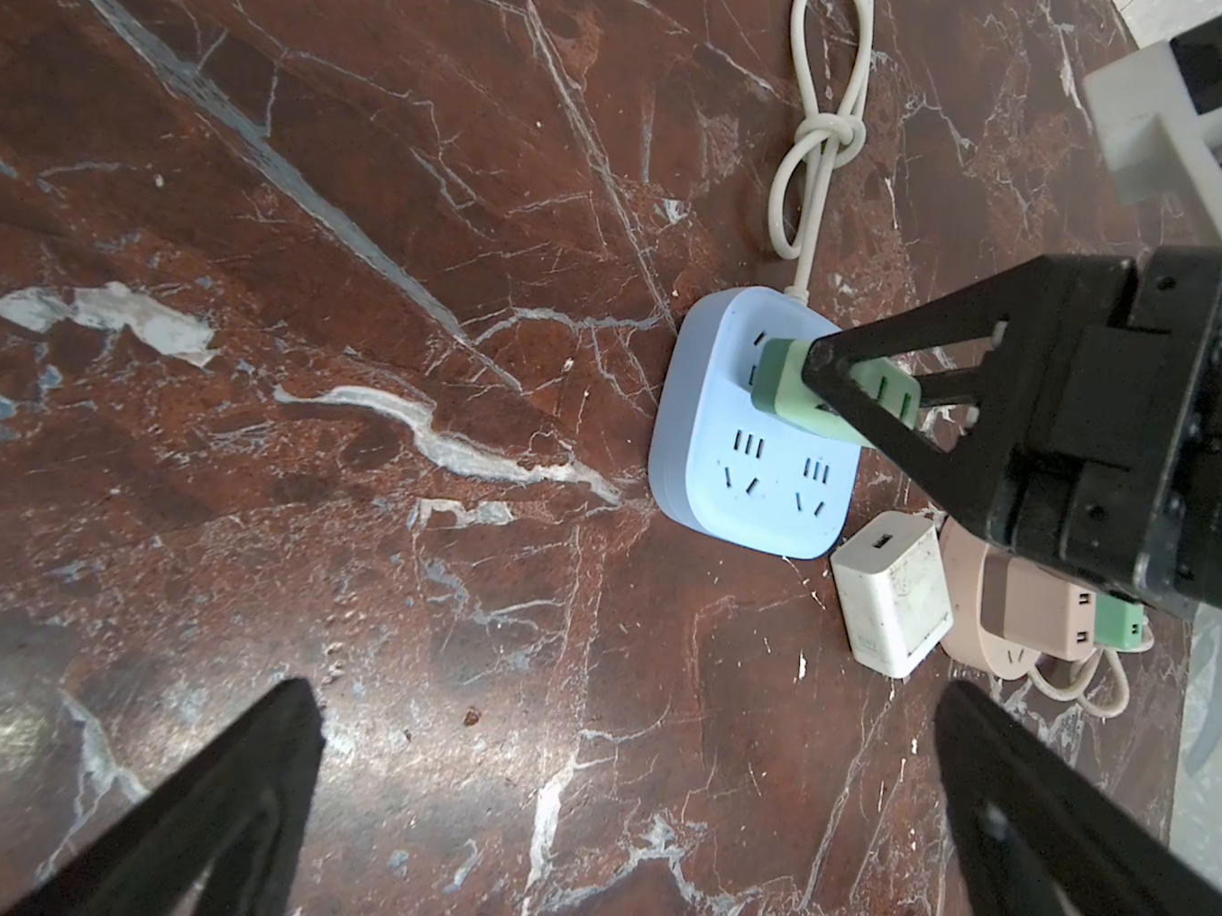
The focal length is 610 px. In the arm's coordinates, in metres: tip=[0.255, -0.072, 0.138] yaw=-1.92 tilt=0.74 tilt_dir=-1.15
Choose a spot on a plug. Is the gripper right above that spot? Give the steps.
Plug: pixel (1038, 609)
Going straight down, the gripper lands at: (411, 546)
Offset right in the image ~ 0.302 m
Offset up in the image ~ -0.059 m
Image right, in the arm's axes = (cos(yaw), sin(yaw)) = (cos(-1.92), sin(-1.92)) = (-0.342, -0.940)
Image up, in the arm's axes = (-sin(yaw), cos(yaw)) = (0.940, -0.342)
Move = offset right * image right + offset up * image up = 0.302 * (-0.342, -0.940) + (-0.059) * (0.940, -0.342) = (-0.159, -0.264) m
Goal = tip + move = (0.255, -0.072) + (-0.159, -0.264) = (0.096, -0.336) m
Length of the move = sqrt((-0.159)**2 + (-0.264)**2) = 0.308 m
Lined up (within 0.02 m)? 0.308 >= 0.02, so no
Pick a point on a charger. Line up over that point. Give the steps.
Charger: pixel (887, 568)
Going straight down, the gripper lands at: (411, 546)
Offset right in the image ~ 0.215 m
Offset up in the image ~ -0.031 m
Image right, in the arm's axes = (cos(yaw), sin(yaw)) = (cos(-1.92), sin(-1.92)) = (-0.342, -0.940)
Image up, in the arm's axes = (-sin(yaw), cos(yaw)) = (0.940, -0.342)
Move = offset right * image right + offset up * image up = 0.215 * (-0.342, -0.940) + (-0.031) * (0.940, -0.342) = (-0.103, -0.191) m
Goal = tip + move = (0.255, -0.072) + (-0.103, -0.191) = (0.152, -0.263) m
Length of the move = sqrt((-0.103)**2 + (-0.191)**2) = 0.217 m
Already lined up (within 0.02 m)? 0.217 >= 0.02, so no
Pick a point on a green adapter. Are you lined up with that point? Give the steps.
Green adapter: pixel (876, 384)
Going straight down, the gripper lands at: (411, 546)
Offset right in the image ~ 0.125 m
Offset up in the image ~ 0.051 m
Image right, in the arm's axes = (cos(yaw), sin(yaw)) = (cos(-1.92), sin(-1.92)) = (-0.342, -0.940)
Image up, in the arm's axes = (-sin(yaw), cos(yaw)) = (0.940, -0.342)
Move = offset right * image right + offset up * image up = 0.125 * (-0.342, -0.940) + 0.051 * (0.940, -0.342) = (0.005, -0.135) m
Goal = tip + move = (0.255, -0.072) + (0.005, -0.135) = (0.260, -0.207) m
Length of the move = sqrt(0.005**2 + (-0.135)**2) = 0.135 m
Lined up (within 0.02 m)? 0.135 >= 0.02, so no
